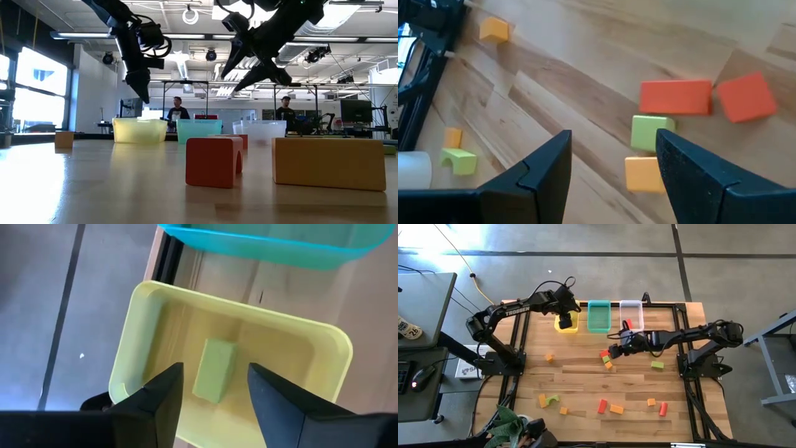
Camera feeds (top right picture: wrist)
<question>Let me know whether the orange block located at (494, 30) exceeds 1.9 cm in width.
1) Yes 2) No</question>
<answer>1</answer>
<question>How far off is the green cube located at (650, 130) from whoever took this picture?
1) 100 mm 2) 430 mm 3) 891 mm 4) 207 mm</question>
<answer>4</answer>
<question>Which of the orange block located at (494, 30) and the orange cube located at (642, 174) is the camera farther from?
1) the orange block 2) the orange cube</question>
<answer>1</answer>
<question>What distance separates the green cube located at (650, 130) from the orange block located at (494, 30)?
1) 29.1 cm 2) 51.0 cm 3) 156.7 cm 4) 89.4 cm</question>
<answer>1</answer>
